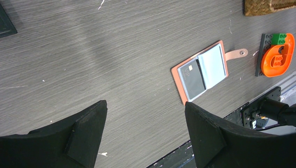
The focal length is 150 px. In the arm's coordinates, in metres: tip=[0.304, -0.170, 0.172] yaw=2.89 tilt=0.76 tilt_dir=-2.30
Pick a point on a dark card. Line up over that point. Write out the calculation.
Dark card: pixel (192, 78)
Going straight down, the gripper lands at: (112, 77)
Gap right in the picture ≈ 0.186 m
Gap up in the picture ≈ -0.014 m
Picture right, in the arm's axes = (cos(yaw), sin(yaw)) = (cos(2.89), sin(2.89)) = (-0.969, 0.249)
Picture up, in the arm's axes = (-sin(yaw), cos(yaw)) = (-0.249, -0.969)
Move = gap right × picture right + gap up × picture up = 0.186 × (-0.969, 0.249) + (-0.014) × (-0.249, -0.969) = (-0.177, 0.060) m
Target = tip + move = (0.304, -0.170) + (-0.177, 0.060) = (0.127, -0.110) m
Distance to move = √((-0.177)² + 0.060²) = 0.187 m
Lined up before moving (within 0.02 m)? 0.187 ≥ 0.02, so no
